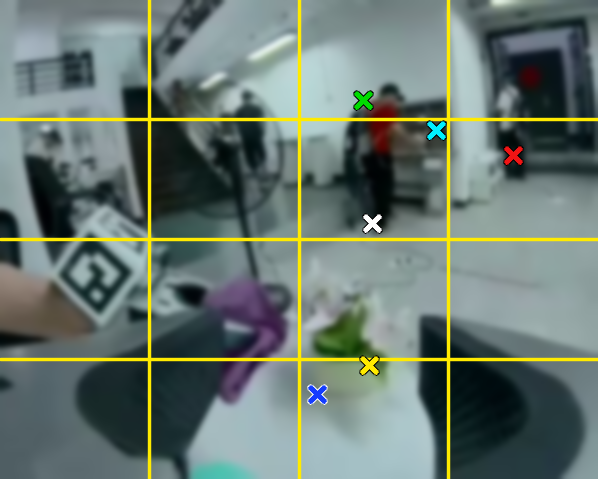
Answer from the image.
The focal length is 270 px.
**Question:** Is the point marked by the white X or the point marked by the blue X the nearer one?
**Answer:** point marked by the blue X

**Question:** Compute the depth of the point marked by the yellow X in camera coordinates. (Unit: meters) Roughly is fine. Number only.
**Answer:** 0.4

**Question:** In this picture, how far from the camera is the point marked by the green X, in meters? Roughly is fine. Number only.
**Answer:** 3.1

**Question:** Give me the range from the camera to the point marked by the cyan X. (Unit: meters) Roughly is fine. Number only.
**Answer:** 2.6

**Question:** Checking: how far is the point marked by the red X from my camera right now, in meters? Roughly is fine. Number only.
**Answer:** 3.3

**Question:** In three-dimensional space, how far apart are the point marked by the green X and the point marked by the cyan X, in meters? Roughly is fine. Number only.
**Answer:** 1.1

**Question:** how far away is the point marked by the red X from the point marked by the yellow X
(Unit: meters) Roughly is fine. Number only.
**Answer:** 4.5

